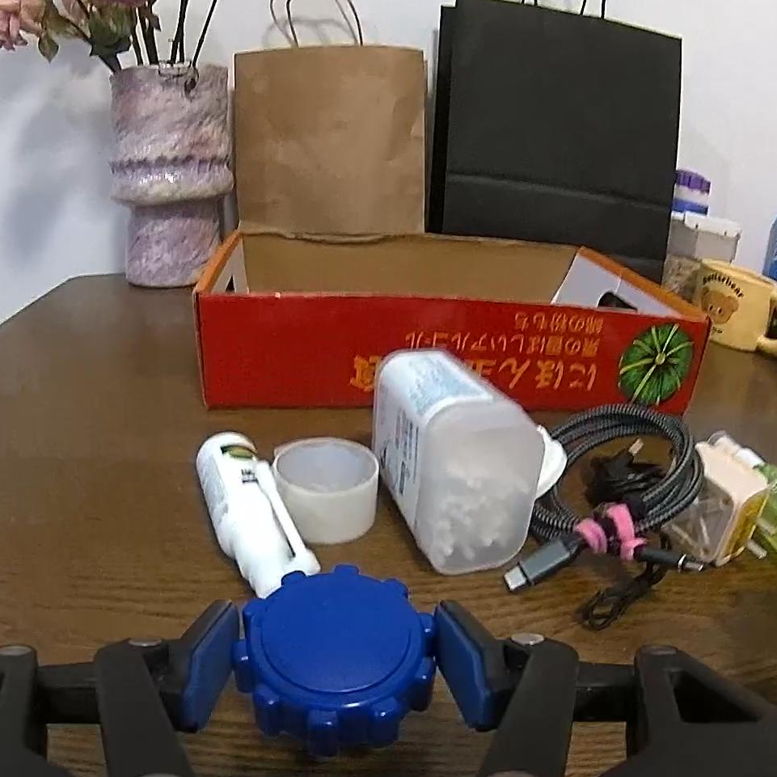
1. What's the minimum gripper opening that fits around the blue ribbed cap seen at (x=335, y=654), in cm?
~4.6 centimetres.
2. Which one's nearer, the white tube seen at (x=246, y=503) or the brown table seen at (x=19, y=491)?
The white tube.
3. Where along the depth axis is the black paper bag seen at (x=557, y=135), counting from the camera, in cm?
~51.4 centimetres.
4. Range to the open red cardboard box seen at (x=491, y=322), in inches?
~13.0 inches.
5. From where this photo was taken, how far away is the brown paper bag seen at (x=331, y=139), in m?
~0.567 metres.
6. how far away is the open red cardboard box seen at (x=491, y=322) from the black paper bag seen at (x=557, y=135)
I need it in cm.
~33.8 centimetres.
